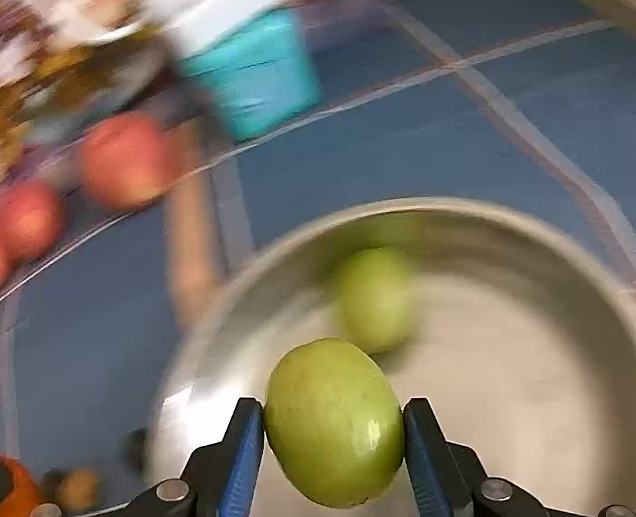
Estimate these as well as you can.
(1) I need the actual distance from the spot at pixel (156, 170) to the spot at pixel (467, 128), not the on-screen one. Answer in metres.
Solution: 0.227
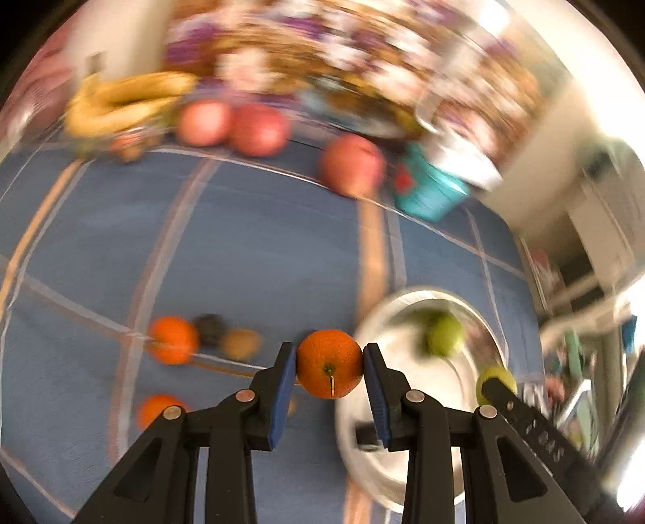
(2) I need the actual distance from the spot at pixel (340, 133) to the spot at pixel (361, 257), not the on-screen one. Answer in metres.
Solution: 0.202
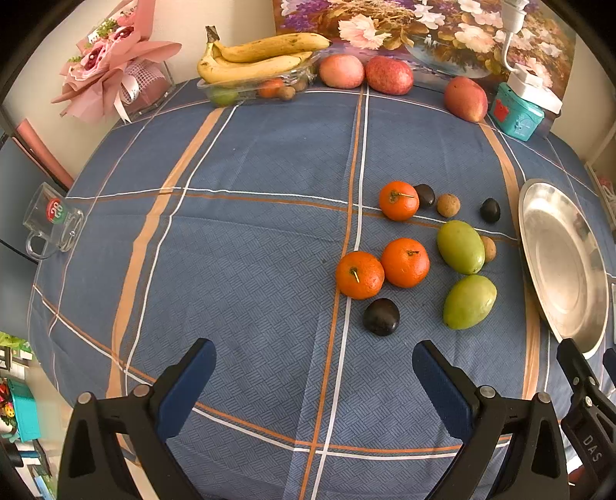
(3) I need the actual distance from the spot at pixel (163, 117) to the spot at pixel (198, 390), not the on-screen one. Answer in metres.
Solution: 0.503
